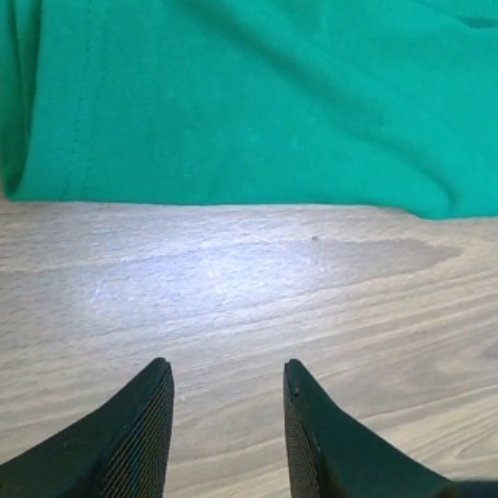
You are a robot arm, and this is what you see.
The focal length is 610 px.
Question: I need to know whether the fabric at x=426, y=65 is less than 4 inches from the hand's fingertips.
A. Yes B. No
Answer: B

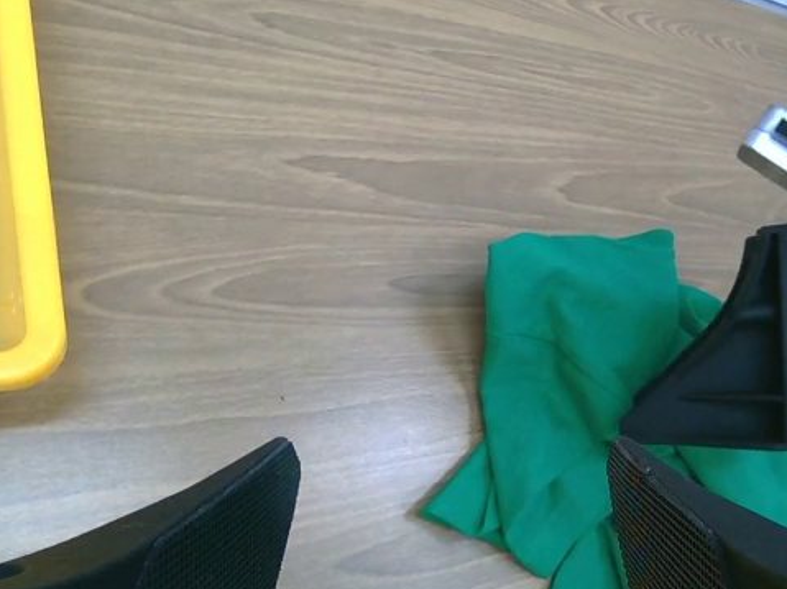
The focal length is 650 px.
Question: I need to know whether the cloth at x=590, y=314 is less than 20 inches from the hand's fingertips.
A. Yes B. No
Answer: A

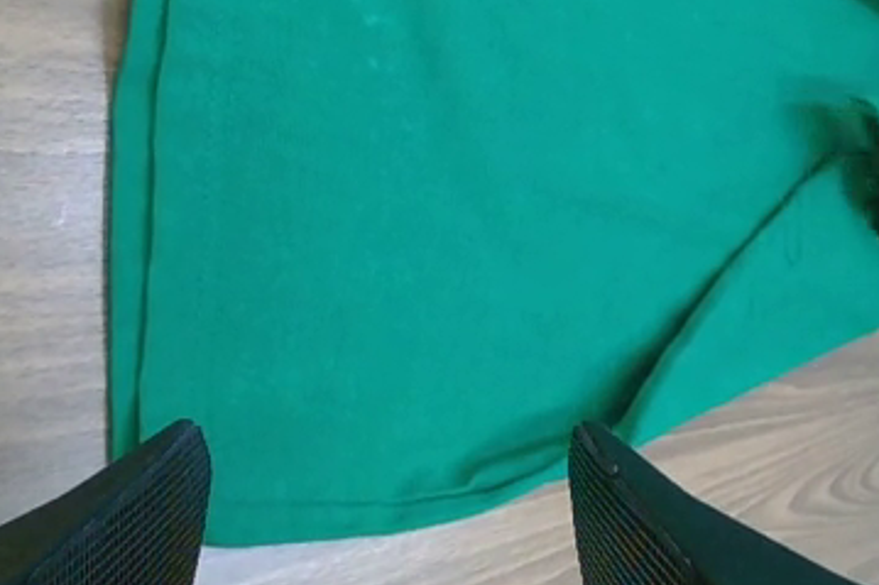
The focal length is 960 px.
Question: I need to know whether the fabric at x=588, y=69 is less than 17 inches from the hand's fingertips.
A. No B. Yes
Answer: B

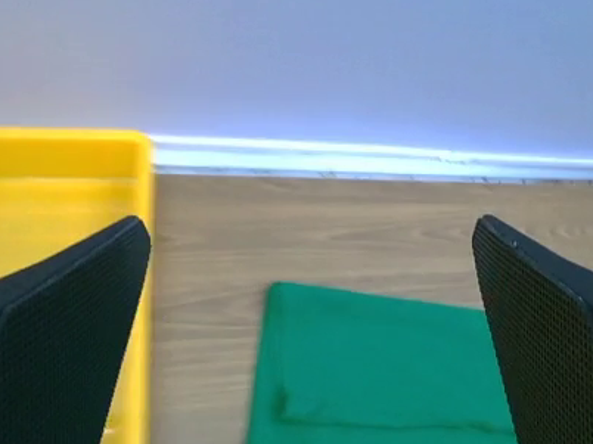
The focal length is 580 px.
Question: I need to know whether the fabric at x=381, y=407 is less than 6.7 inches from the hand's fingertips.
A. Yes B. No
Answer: B

